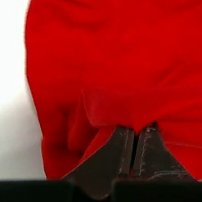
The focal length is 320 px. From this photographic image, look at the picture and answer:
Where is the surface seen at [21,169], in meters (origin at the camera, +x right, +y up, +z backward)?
(-0.068, -0.060, -0.295)

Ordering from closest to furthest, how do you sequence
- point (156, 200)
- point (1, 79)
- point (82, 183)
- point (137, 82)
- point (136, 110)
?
1. point (156, 200)
2. point (82, 183)
3. point (136, 110)
4. point (1, 79)
5. point (137, 82)

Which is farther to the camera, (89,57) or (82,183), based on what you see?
(89,57)

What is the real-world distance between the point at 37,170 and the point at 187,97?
0.598 feet

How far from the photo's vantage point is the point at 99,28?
30.0 centimetres

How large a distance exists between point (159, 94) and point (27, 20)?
0.171 m

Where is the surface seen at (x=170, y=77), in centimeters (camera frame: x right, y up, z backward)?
(7.0, 2.4, -31.7)

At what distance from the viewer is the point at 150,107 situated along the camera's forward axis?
0.151 metres

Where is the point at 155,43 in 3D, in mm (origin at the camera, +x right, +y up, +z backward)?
(55, 57, -315)

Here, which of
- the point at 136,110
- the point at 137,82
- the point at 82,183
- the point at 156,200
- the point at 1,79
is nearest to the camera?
the point at 156,200

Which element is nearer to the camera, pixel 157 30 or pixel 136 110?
pixel 136 110

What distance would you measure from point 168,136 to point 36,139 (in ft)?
0.529

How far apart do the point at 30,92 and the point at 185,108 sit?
0.168m

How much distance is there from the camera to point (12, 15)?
28.4 centimetres

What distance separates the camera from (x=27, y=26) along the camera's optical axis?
0.285m

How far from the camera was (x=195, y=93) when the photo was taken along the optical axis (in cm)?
16.2

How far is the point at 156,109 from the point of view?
15.2 centimetres

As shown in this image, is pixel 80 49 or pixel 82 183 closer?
pixel 82 183

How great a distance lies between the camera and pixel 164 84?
0.316 metres

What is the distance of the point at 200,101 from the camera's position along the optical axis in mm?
162

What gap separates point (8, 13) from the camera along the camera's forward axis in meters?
0.283

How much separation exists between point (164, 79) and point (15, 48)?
14.1 centimetres

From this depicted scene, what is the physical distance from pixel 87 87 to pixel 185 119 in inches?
5.74
